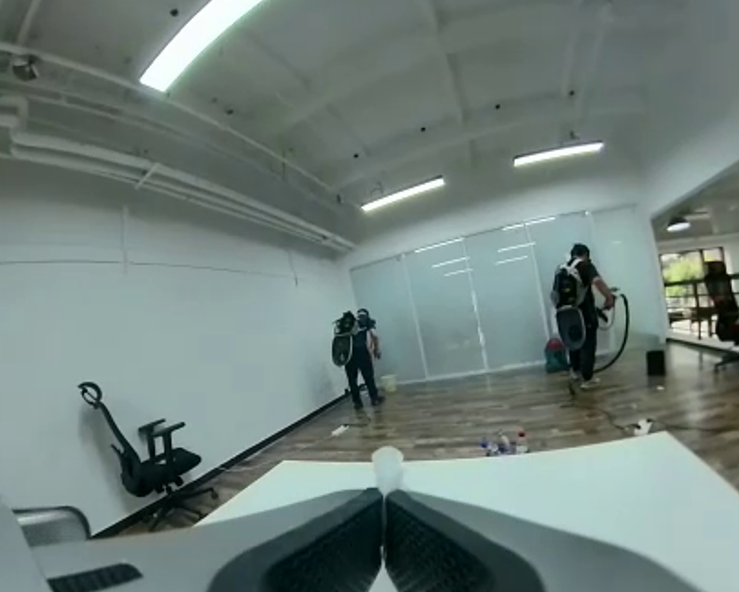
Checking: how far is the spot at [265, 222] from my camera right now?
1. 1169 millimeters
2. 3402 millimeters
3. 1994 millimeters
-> 2
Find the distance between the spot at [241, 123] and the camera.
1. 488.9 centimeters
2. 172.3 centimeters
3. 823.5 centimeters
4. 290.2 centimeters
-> 4
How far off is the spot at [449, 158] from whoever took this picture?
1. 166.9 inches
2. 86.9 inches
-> 1
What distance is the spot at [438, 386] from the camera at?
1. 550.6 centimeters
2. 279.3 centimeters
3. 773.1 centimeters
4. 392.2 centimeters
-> 4
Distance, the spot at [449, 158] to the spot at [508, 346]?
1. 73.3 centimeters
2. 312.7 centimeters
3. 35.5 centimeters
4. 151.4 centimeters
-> 2
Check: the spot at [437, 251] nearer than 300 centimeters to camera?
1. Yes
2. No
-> 2
